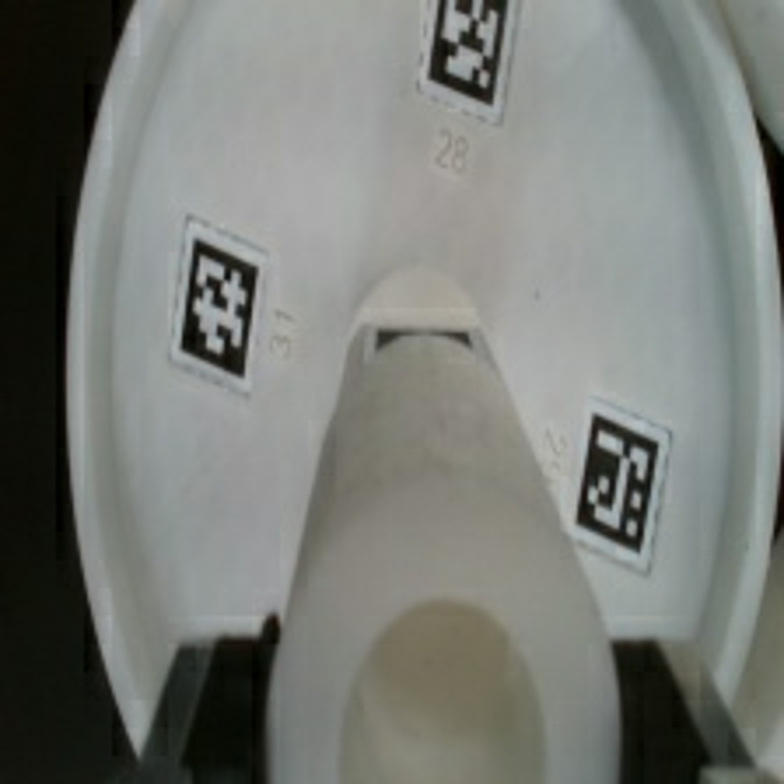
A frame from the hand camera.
What would you say the width of the small black-and-white tag seen at (624, 456) is? [centimeters] Round it.
-> 2 centimetres
